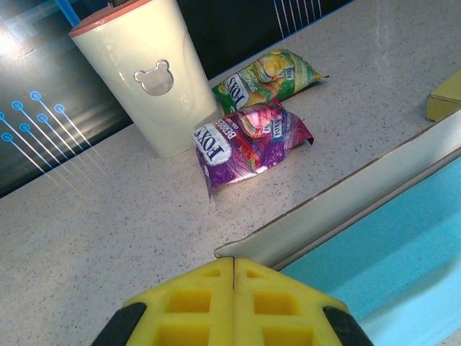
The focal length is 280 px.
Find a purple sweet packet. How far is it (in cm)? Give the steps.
Position in the image: (253, 138)
Endpoints: (200, 163), (299, 119)
Size in pixels = sqrt((299 - 200)**2 + (163 - 119)**2) = 108 px
Actual size ~ 13.4 cm
Depth = focal length * actual size / size in pixels = 280 * 13.4 / 108 = 34.7 cm
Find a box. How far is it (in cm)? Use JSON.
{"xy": [444, 100], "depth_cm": 27.9}
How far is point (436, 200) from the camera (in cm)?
10.1
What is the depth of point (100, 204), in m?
0.415
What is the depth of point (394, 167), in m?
0.092
